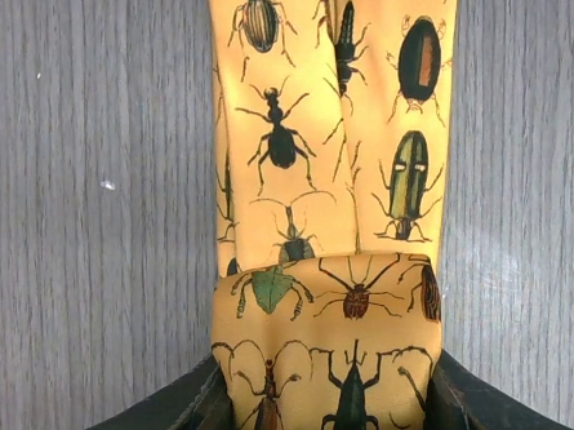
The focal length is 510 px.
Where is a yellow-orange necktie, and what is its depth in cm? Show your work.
Location: (333, 72)
Endpoints: (218, 254), (436, 254)
Apparent size = 436 - 218 = 218 px
Real size ≈ 6.3 cm
Distance from the camera = focal length * real size / apparent size = 510 * 6.3 / 218 = 14.7 cm
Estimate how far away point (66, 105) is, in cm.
15.2
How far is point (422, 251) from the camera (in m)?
0.14
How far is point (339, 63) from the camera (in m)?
0.14
